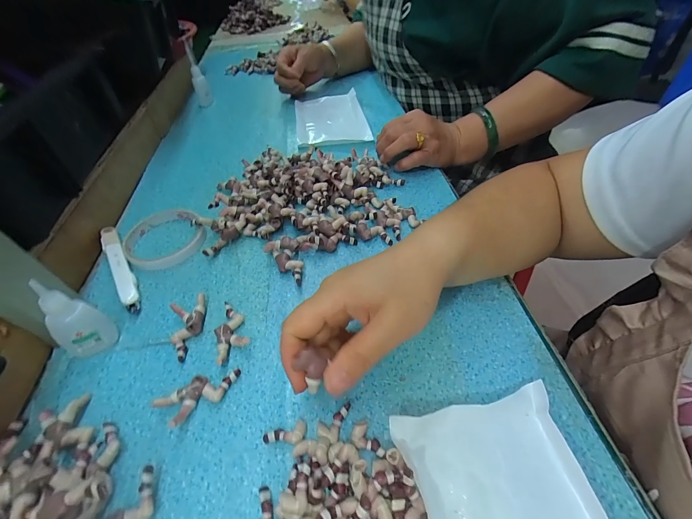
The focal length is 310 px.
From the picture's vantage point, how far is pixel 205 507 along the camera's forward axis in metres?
0.19

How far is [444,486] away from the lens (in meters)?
0.20

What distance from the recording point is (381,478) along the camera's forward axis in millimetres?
189

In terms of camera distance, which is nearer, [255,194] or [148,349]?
[148,349]

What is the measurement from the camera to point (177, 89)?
1.918ft

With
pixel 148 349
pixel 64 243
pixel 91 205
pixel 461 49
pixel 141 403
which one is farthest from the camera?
pixel 461 49

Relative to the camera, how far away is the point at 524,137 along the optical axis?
1.428 feet

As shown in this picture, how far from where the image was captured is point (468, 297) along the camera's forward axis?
11.33 inches

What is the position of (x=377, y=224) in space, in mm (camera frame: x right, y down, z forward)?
(36, -40, 353)

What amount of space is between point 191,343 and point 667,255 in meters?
0.37

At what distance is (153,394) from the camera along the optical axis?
241 millimetres

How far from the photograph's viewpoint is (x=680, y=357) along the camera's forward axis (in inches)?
7.90

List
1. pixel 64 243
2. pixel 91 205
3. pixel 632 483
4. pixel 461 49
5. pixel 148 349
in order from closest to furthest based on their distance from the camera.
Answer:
pixel 632 483 → pixel 148 349 → pixel 64 243 → pixel 91 205 → pixel 461 49

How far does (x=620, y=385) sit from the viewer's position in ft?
0.79

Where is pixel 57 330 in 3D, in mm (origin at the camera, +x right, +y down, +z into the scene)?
(-218, 54, 237)

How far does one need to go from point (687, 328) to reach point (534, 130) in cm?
31.3

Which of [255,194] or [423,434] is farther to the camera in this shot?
[255,194]

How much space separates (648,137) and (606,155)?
1.13 inches

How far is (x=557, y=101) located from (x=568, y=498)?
1.372 ft

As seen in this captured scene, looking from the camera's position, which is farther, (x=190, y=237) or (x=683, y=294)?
(x=190, y=237)

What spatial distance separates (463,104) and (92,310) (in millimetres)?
574

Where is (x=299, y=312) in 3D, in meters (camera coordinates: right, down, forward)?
(-0.029, 0.033, 0.196)

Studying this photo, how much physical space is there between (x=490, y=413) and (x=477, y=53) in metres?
0.48
